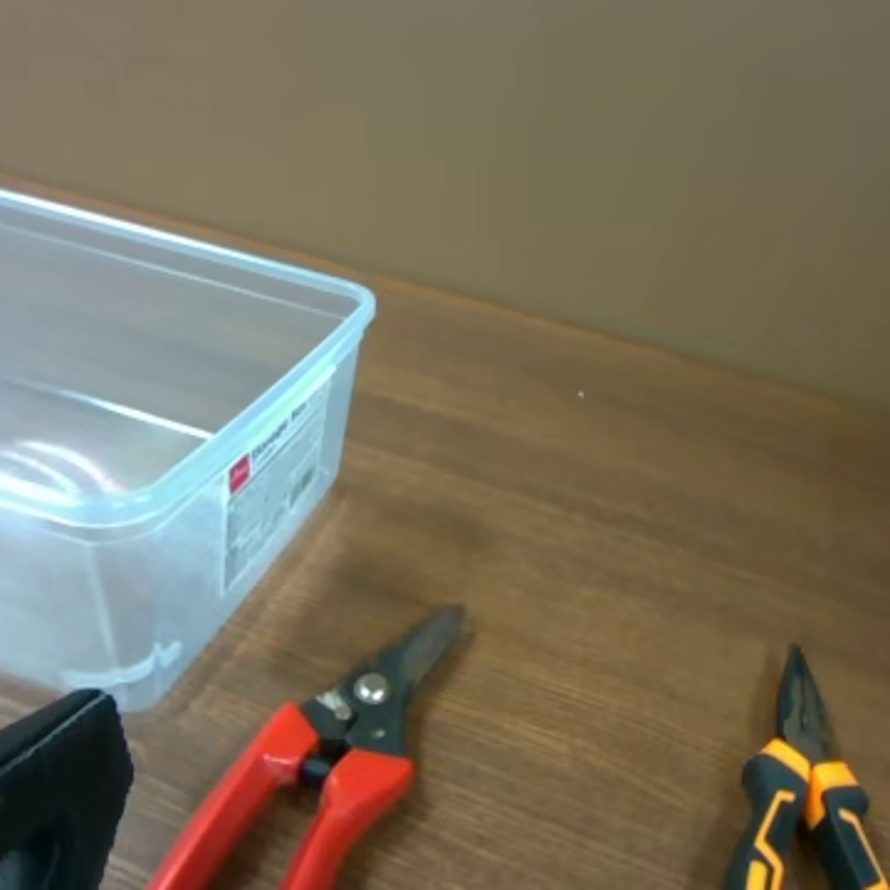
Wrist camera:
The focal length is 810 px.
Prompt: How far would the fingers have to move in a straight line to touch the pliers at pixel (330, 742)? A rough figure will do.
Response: about 7 inches

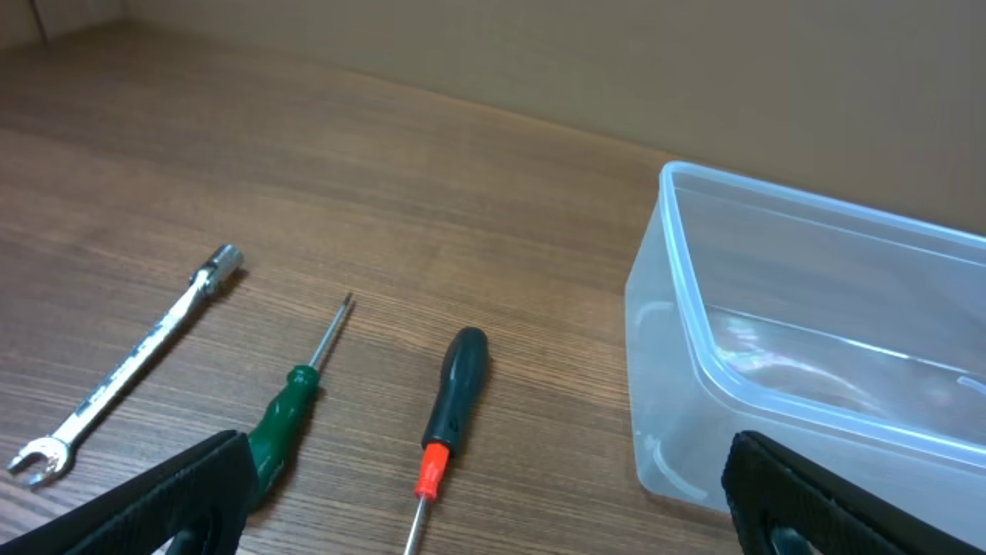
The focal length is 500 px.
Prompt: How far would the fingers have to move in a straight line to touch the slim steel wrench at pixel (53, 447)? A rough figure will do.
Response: about 8 inches

